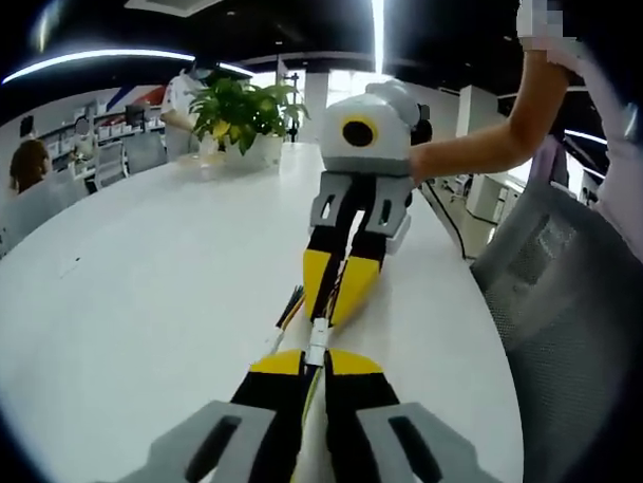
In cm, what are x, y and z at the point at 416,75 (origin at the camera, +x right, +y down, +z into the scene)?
(247.9, -431.4, 420.9)

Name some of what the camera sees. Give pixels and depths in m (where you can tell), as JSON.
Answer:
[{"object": "potted plant", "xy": [241, 111], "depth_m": 0.537}, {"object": "small white connector", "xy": [317, 341], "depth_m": 0.123}, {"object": "grey mesh chair", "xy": [573, 290]}, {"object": "white table", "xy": [130, 300], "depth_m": 0.166}]

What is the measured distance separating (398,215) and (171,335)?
21.3 cm

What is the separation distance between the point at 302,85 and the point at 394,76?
8.075 ft

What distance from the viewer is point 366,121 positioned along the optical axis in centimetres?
13.9

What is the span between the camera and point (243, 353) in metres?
0.147

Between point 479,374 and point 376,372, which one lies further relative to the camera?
point 479,374

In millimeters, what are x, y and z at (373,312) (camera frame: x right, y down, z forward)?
(48, 66, 197)

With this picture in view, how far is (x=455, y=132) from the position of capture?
4673 mm

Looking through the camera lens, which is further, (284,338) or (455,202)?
(455,202)

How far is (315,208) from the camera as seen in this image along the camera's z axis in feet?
0.624

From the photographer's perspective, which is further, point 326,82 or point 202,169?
point 326,82

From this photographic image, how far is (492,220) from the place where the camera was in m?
3.095

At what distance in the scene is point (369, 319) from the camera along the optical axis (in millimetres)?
189

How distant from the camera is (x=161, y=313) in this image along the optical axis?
0.536ft

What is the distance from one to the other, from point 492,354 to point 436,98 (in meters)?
6.470

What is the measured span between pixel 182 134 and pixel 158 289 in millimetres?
1442

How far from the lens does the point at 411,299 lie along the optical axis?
0.215 m
